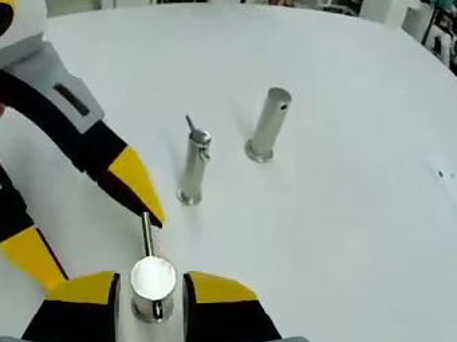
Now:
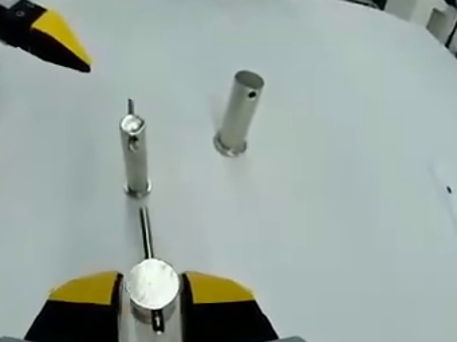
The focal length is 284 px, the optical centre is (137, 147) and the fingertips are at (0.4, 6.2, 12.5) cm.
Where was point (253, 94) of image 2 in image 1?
[285, 107]
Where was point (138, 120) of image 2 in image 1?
[205, 133]
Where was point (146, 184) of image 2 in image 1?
[200, 191]
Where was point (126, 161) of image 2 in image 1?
[186, 169]
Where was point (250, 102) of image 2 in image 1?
[281, 114]
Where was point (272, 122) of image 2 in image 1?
[288, 130]
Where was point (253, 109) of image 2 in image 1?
[283, 120]
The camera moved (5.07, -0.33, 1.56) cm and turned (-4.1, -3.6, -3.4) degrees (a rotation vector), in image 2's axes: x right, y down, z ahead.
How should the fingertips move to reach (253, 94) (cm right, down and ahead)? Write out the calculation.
Match in image 1: (285, 107)
Lens distortion: too large to triangulate
Estimated depth ≈ 16.8 cm
Right of the camera ≈ 7.4 cm
Down from the camera ≈ -3.4 cm
Offset = (right, down, depth) - fingertips = (7.4, -3.4, 16.8) - (0.4, 6.2, 12.5) = (7.0, -9.6, 4.3) cm
Between the fingers? no
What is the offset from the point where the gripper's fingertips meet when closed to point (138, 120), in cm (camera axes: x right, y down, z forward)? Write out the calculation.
Match in image 1: (205, 133)
Lens distortion: small
Corrected for the turn = (205, 133) rotated by (4.1, 3.6, 3.4) degrees = (226, 117)
Parallax in x = 226 - 138 = 88 px
Pixels from centre = 226 - 137 = 89 px
Depth = (focal length * move right - pixels from centre * move ahead) / parallax = (284 * 5.07 - 89 * 1.56) / 88 = (1439.88 - 138.84) / 88 = 1301.04 / 88 = 14.8 cm
Right of the camera = (x - centre x) * depth / focal length = (138 - 137) * 14.8 / 284 = 0.1 cm
Down from the camera = (y - centre y) * depth / focal length = (120 - 147) * 14.8 / 284 = -1.4 cm
Offset = (right, down, depth) - fingertips = (0.1, -1.4, 14.8) - (0.4, 6.2, 12.5) = (-0.3, -7.6, 2.3) cm
Between the fingers? no
